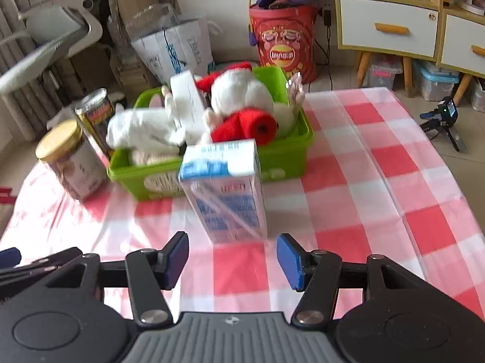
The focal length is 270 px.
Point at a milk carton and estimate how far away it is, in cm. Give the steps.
Location: (220, 181)
Edges: (187, 197), (261, 188)
Apparent size = √((261 − 187)² + (197 − 188)²) = 75 px
Actual size ≈ 6.3 cm
Depth = focal length × actual size / apparent size = 270 × 6.3 / 75 = 22.7 cm
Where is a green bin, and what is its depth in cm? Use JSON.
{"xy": [283, 157], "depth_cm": 28.9}
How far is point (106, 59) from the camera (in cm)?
154.5
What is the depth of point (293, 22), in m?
0.834
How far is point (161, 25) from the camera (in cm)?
99.9
